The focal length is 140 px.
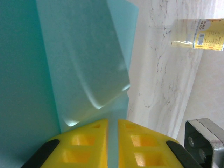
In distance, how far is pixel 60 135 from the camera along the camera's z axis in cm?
6.9

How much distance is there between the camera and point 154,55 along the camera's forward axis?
0.484 ft

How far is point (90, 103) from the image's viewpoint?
0.271 feet

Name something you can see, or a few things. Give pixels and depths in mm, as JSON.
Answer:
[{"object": "paper", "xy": [70, 63], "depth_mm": 66}]

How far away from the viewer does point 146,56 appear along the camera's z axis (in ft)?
0.428

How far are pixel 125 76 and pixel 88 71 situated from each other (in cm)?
3.8

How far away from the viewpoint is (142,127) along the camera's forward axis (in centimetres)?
7.7

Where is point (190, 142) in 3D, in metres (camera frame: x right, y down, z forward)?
(0.088, 0.066, 0.152)

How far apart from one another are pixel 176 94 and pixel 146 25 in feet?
0.816

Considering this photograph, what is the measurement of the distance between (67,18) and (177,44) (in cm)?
20.3

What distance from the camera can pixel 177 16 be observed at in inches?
7.04

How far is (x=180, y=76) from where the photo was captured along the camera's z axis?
0.985 ft

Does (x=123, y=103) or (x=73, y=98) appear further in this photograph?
(x=123, y=103)

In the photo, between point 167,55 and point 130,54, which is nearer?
point 130,54

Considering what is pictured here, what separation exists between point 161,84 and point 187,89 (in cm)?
33.3

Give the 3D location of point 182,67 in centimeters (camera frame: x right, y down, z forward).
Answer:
(15.7, -3.5, 30.0)

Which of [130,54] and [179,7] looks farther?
[179,7]

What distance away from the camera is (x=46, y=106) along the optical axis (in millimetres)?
62
